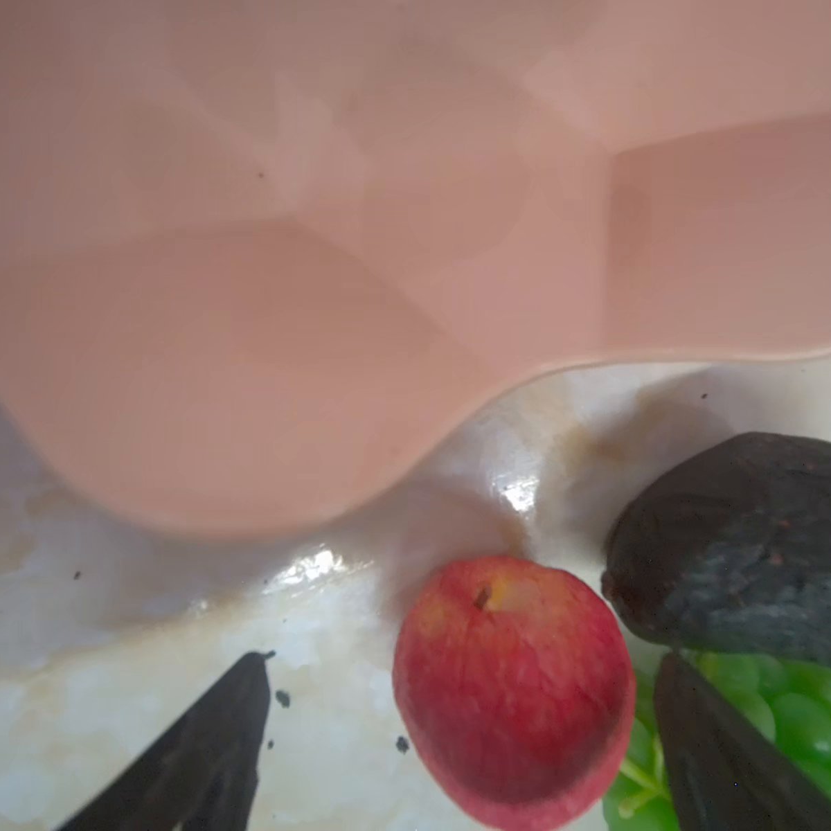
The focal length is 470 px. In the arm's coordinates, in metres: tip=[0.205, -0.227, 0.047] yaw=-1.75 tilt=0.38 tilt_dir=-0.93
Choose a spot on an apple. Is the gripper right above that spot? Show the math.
Apple: pixel (513, 682)
Going straight down, the gripper lands at: (450, 670)
Gap right in the picture: about 0.011 m
Gap up in the picture: about 0.000 m
Picture right, in the arm's axes = (cos(yaw), sin(yaw)) = (cos(-1.75), sin(-1.75)) = (-0.178, -0.984)
Picture up, in the arm's axes = (-sin(yaw), cos(yaw)) = (0.984, -0.178)
Move = gap right * picture right + gap up * picture up = 0.011 * (-0.178, -0.984) + 0.000 * (0.984, -0.178) = (-0.002, -0.011) m
New position = tip + move = (0.205, -0.227) + (-0.002, -0.011) = (0.203, -0.238) m
Distance to move = sqrt((-0.002)^2 + (-0.011)^2) = 0.011 m
Lined up (within 0.02 m)? 0.011 < 0.02, so yes
